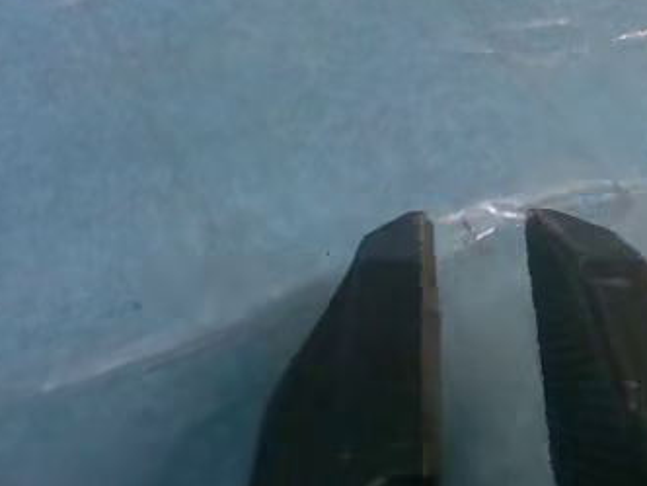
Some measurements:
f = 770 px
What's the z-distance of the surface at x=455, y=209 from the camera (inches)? 5 inches
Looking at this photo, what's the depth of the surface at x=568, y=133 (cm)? 15 centimeters
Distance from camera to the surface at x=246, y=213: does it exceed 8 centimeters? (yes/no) yes
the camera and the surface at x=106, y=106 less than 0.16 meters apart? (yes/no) yes
